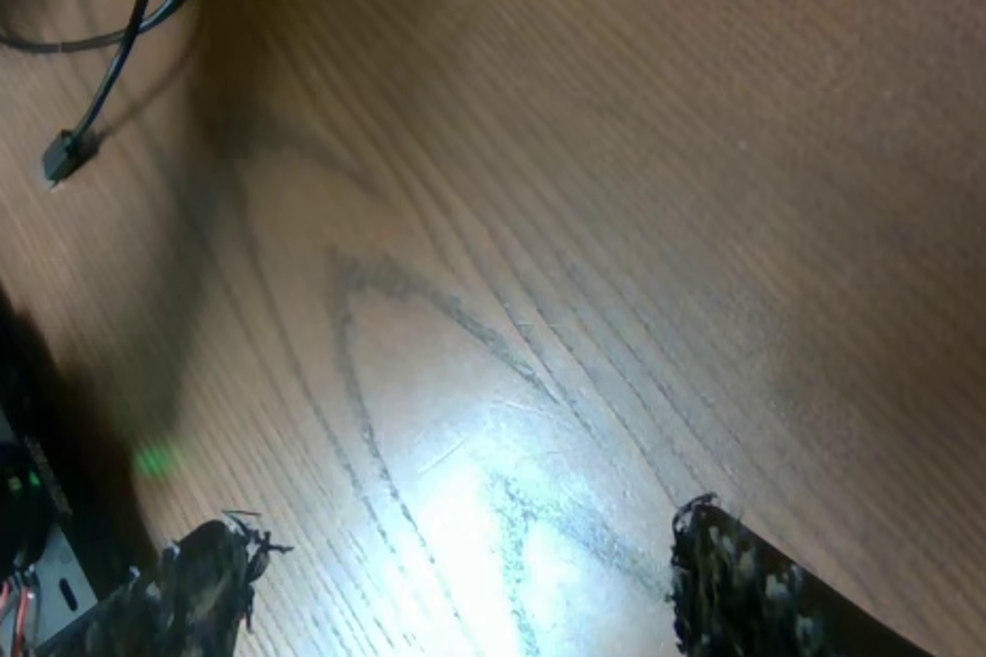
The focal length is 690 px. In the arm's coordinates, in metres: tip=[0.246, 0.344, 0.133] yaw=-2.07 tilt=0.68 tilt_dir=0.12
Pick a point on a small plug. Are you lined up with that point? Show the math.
Small plug: pixel (73, 149)
Going straight down, the gripper lands at: (632, 485)
Gap right in the picture ≈ -0.273 m
Gap up in the picture ≈ 0.153 m
Picture right, in the arm's axes = (cos(yaw), sin(yaw)) = (cos(-2.07), sin(-2.07)) = (-0.479, -0.878)
Picture up, in the arm's axes = (-sin(yaw), cos(yaw)) = (0.878, -0.479)
Move = gap right × picture right + gap up × picture up = -0.273 × (-0.479, -0.878) + 0.153 × (0.878, -0.479) = (0.265, 0.166) m
Target = tip + move = (0.246, 0.344) + (0.265, 0.166) = (0.511, 0.510) m
Length of the move = √(0.265² + 0.166²) = 0.313 m
Lined up (within 0.02 m)? 0.313 ≥ 0.02, so no
